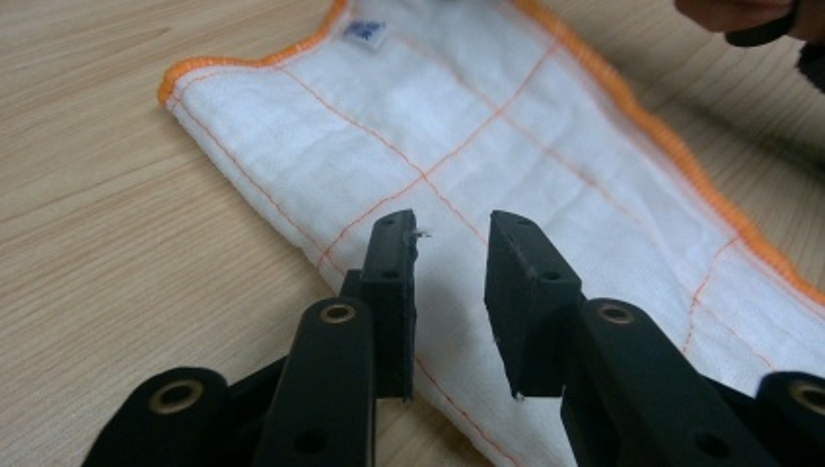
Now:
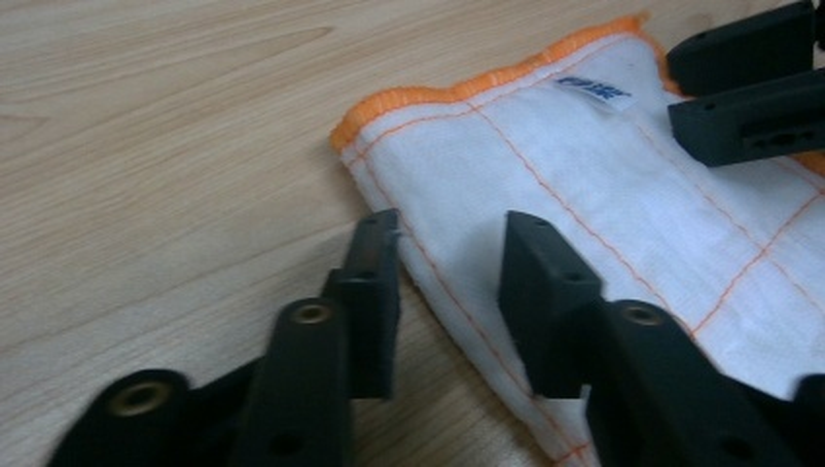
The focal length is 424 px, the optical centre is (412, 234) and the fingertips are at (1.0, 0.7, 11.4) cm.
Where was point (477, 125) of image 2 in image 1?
[287, 83]
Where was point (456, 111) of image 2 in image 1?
[262, 71]
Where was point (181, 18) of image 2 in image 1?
[38, 32]
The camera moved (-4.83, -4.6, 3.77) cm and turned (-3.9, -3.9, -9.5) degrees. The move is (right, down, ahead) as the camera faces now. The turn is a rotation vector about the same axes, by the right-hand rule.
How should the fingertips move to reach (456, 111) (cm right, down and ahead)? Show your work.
Same point in image 1: (262, 71)
Lens distortion: small
With the camera's turn undone = (262, 71) rotated by (3.9, 3.9, 9.5) degrees = (321, 20)
Disparity in x = 321 - 456 = -135 px
Pixels from centre = 321 - 412 = -91 px
Depth = (focal length * move right - pixels from centre * move ahead) / disparity = (424 * (-4.83) - (-91) * 3.77) / (-135) = (-2047.92 - (-343.07)) / (-135) = -1704.85 / (-135) = 12.6 cm
Right of the camera = (x - centre x) * depth / focal length = (456 - 412) * 12.6 / 424 = 1.3 cm
Down from the camera = (y - centre y) * depth / focal length = (111 - 234) * 12.6 / 424 = -3.7 cm
Offset = (right, down, depth) - fingertips = (1.3, -3.7, 12.6) - (1.0, 0.7, 11.4) = (0.3, -4.4, 1.2) cm
Would the fingertips close on that exact spot? no
